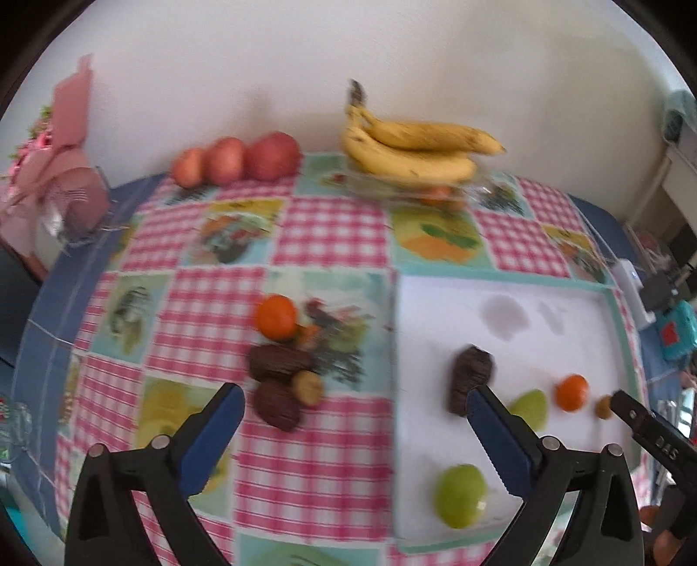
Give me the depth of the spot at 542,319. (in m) 0.237
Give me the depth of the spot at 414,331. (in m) 0.232
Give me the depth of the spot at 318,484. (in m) 0.174
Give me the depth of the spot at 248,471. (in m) 0.176
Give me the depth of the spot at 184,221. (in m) 0.312
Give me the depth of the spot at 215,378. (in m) 0.215
